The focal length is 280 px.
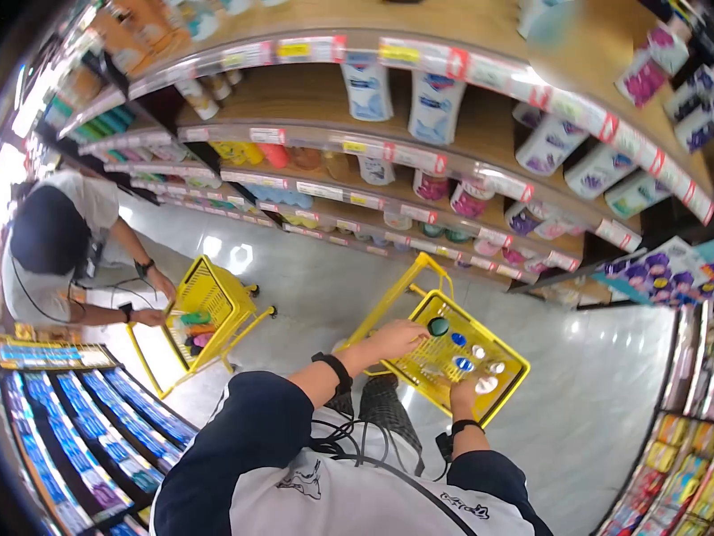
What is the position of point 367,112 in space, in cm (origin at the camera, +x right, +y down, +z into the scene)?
(1.2, -27.5, 43.0)

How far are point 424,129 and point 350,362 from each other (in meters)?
0.403

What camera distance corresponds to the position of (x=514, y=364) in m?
0.782

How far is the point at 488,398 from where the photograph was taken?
787 mm

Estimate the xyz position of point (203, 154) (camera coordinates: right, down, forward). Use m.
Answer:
(-0.491, -0.358, 0.715)

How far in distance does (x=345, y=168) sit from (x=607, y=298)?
3.788 ft

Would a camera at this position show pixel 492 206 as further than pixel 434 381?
No

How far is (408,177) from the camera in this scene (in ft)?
2.235

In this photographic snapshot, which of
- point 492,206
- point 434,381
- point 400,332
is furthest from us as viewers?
point 434,381

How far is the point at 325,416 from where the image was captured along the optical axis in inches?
20.22

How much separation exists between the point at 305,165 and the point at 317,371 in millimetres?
535

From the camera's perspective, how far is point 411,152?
441 millimetres

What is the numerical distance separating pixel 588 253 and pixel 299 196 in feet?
3.175

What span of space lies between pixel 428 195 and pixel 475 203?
0.416 ft

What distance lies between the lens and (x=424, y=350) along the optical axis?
100.3cm

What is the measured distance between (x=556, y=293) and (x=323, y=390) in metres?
1.198

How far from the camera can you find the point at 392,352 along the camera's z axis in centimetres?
48.4

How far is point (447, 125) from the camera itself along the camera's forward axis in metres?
0.373

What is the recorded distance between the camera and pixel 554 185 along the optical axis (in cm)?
40.3

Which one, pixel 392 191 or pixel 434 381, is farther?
pixel 434 381

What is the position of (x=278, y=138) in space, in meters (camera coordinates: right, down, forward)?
(-0.170, -0.271, 0.514)

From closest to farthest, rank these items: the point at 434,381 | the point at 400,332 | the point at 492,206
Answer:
the point at 400,332 < the point at 492,206 < the point at 434,381

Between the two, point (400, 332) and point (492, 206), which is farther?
point (492, 206)
